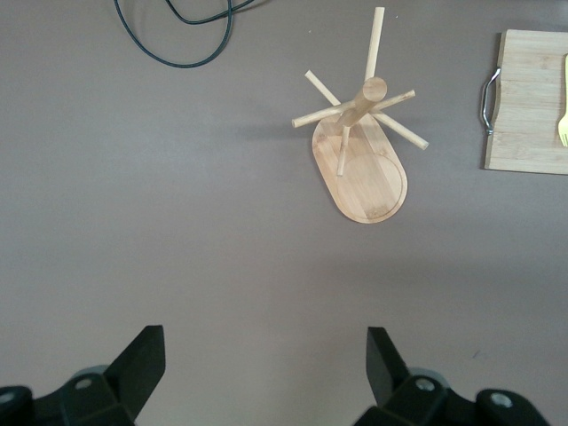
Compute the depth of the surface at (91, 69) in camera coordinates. 63.0 cm
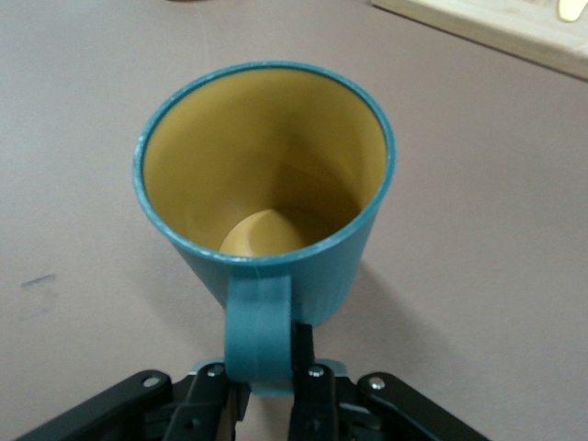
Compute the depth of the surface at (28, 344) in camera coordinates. 18.9 cm
